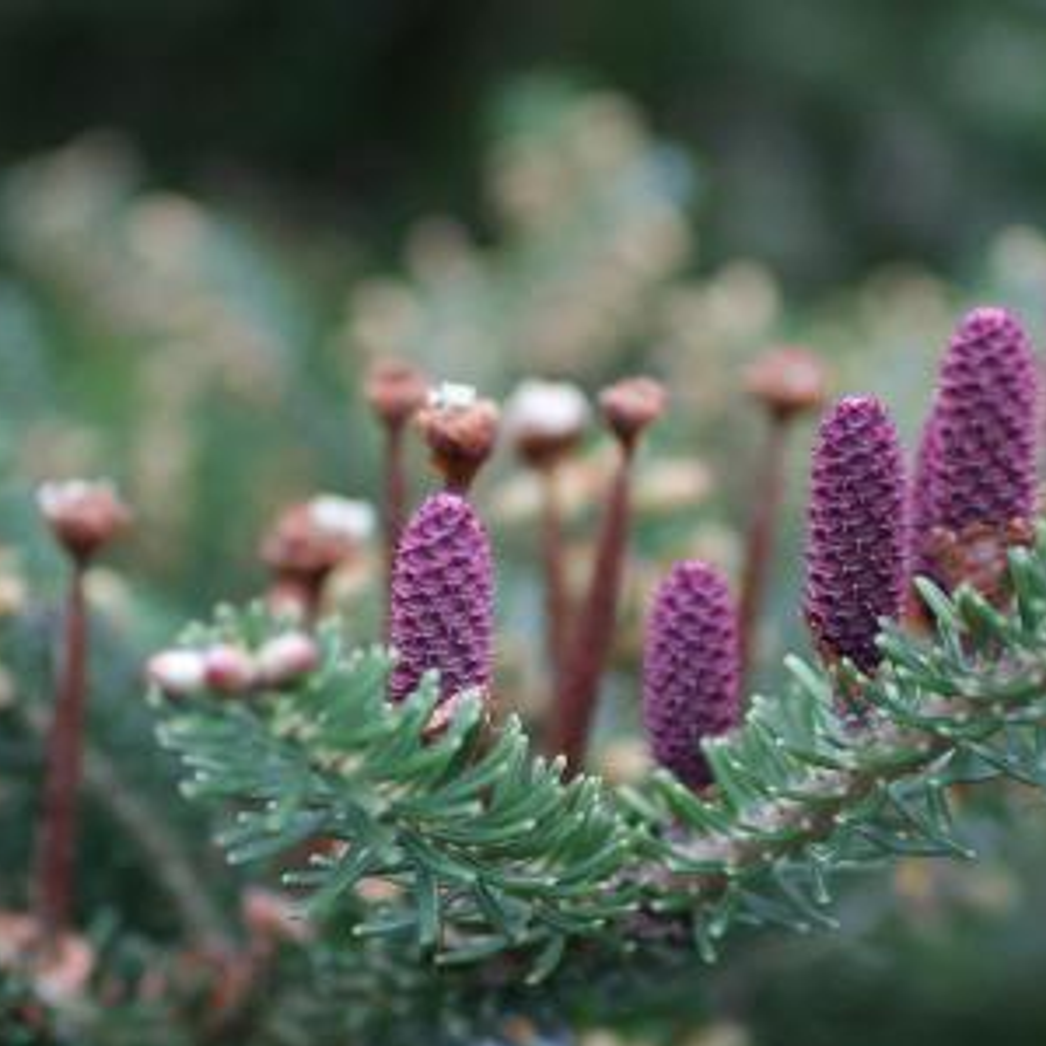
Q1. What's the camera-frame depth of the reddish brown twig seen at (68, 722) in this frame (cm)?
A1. 42.6 cm

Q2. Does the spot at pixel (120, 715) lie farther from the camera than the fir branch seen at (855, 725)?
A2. yes

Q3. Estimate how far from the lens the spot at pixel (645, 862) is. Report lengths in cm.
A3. 37.9 cm

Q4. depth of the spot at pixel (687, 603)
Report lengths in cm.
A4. 37.9 cm

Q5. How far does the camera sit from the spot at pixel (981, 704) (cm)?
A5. 36.4 cm

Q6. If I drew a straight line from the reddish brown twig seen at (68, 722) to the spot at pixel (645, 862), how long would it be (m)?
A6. 0.092 m

